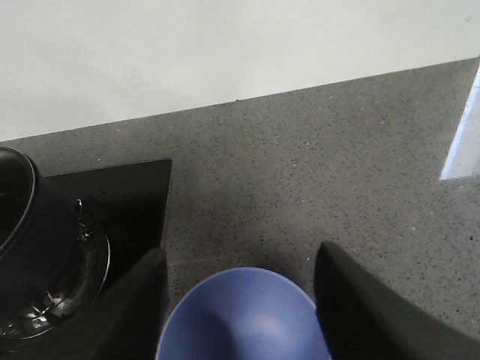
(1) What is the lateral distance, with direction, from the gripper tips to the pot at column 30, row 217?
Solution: 196 mm left
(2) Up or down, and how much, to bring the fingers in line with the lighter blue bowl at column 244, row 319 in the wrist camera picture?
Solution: 199 mm down
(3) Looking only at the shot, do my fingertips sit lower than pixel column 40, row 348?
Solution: no
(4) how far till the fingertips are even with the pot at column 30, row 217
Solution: 212 mm
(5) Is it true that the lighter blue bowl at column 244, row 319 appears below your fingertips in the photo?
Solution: yes
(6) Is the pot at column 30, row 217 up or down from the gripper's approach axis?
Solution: down
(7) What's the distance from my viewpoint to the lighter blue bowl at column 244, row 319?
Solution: 373 mm
